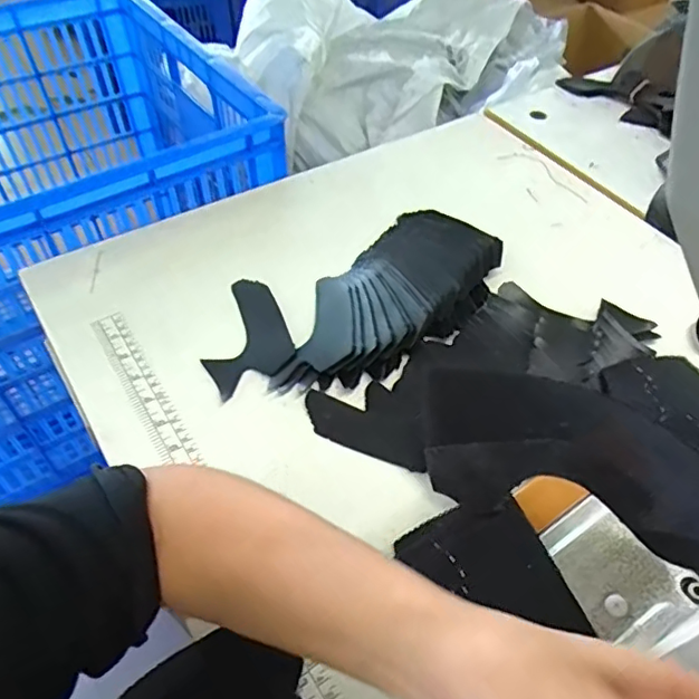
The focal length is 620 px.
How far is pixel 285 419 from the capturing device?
17.97 inches

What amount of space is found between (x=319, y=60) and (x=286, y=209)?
447 millimetres

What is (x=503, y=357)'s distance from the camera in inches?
18.09

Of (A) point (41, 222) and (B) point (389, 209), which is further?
(B) point (389, 209)

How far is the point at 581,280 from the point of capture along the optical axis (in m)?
0.536

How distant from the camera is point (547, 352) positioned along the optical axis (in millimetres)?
448

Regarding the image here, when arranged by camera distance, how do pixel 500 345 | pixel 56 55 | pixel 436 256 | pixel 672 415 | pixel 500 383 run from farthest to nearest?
pixel 56 55 > pixel 436 256 > pixel 500 345 > pixel 672 415 > pixel 500 383

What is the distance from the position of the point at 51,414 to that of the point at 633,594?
0.663 metres

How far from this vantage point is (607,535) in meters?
0.361

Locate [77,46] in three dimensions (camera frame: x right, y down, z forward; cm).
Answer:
(-39.0, -43.5, 93.5)

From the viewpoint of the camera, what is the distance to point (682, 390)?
0.437m

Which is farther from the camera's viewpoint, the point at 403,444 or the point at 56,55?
the point at 56,55

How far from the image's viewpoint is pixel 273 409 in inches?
18.22

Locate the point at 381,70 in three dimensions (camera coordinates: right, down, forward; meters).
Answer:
(0.048, -0.408, 0.928)

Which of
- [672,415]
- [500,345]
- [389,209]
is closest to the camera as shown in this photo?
[672,415]

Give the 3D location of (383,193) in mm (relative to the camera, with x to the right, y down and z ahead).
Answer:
(39, -174, 704)

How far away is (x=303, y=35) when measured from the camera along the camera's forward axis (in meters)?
0.905

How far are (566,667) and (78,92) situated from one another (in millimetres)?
1057

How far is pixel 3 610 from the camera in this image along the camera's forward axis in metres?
0.246

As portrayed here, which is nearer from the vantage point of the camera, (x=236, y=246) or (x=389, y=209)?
(x=236, y=246)

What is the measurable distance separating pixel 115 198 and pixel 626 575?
54.6cm

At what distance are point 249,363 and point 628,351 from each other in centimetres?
28.8

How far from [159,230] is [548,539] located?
440 millimetres
